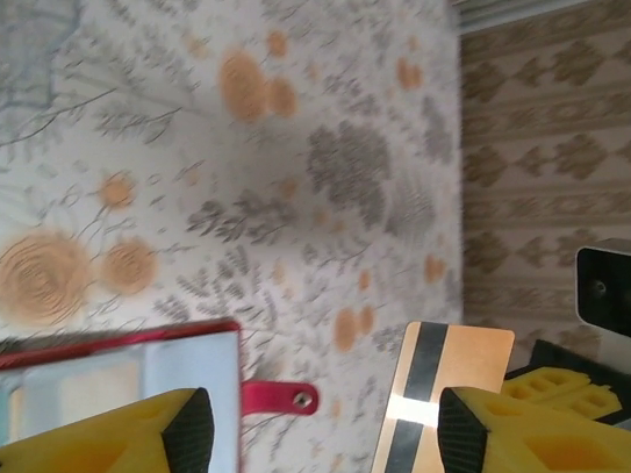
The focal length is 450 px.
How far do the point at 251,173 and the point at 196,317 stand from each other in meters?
0.103

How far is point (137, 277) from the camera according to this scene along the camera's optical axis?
23.2 centimetres

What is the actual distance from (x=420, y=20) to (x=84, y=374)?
55.4cm

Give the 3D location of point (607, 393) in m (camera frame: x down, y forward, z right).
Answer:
(0.068, 0.193, 0.127)

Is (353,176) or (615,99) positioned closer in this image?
(353,176)

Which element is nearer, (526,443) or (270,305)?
(526,443)

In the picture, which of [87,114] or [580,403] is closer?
[580,403]

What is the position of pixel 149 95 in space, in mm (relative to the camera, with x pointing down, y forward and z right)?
(-75, 240, -88)

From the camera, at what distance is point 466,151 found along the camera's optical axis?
2.508 ft

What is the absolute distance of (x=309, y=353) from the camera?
355mm

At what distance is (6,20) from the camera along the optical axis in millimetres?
185

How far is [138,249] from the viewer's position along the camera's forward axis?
0.233 metres

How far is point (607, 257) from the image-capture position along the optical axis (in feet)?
0.699

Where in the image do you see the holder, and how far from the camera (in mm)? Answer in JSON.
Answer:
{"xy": [92, 387], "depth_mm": 199}

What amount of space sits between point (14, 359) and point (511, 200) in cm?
69.7

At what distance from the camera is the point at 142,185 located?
0.236m

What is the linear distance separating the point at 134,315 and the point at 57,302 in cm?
3.9

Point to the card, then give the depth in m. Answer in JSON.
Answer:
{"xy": [411, 451], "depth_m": 0.164}

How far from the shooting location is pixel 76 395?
0.633 ft
